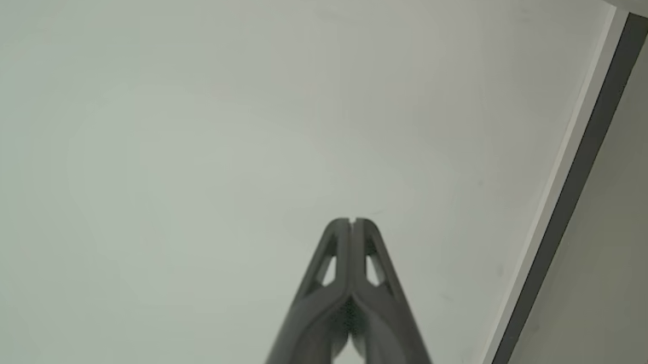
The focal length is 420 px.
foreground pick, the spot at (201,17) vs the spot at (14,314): the spot at (201,17)
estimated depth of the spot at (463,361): 35.6 inches
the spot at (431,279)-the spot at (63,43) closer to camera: the spot at (63,43)
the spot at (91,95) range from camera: 25.9 inches
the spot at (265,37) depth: 24.1 inches
